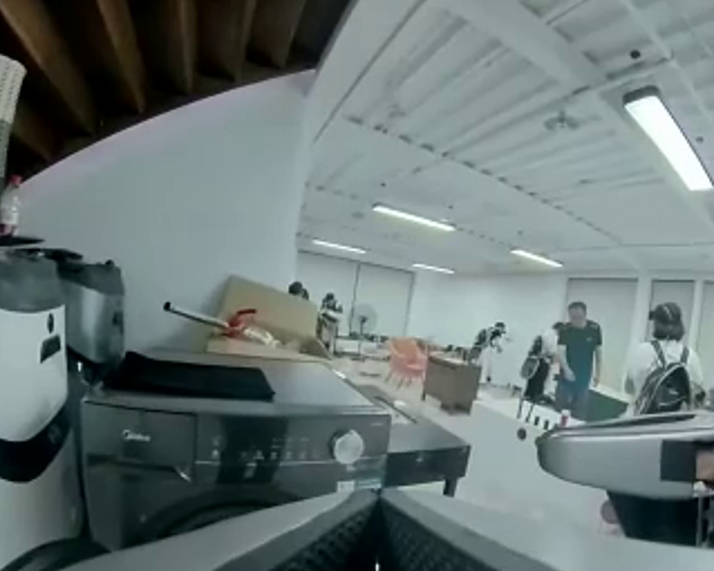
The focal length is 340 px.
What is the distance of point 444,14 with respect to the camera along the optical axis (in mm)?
1526

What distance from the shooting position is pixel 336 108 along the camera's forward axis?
226.8cm

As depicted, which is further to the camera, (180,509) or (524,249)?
(524,249)

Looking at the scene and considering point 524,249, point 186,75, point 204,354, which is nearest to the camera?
point 204,354

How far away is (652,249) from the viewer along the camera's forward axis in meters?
3.790

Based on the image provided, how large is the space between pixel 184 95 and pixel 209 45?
33.1 centimetres

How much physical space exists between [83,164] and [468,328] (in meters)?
5.620

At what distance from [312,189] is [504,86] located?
315.1 cm

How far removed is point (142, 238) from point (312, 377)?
1424 mm

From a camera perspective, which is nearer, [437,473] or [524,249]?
[437,473]

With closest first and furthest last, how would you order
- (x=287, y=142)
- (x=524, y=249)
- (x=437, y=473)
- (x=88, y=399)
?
(x=88, y=399) < (x=437, y=473) < (x=287, y=142) < (x=524, y=249)

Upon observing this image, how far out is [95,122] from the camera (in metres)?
1.484

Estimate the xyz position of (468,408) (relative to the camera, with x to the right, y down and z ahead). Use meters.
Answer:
(1.649, 1.801, 4.592)

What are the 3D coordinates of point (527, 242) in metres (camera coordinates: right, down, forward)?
(2.712, -0.726, 5.062)

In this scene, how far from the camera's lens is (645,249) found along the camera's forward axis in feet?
12.730

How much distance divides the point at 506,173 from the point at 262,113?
2481mm

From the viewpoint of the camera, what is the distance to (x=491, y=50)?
171.5 centimetres

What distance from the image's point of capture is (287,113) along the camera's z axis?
2.073 m

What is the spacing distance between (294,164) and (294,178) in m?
0.105

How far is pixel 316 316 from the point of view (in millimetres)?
2108

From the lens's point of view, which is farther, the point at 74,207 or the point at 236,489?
the point at 74,207

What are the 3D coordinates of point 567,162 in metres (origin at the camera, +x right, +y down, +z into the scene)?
(1.885, -1.162, 2.707)

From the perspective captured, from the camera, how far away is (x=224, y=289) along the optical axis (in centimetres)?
191.3
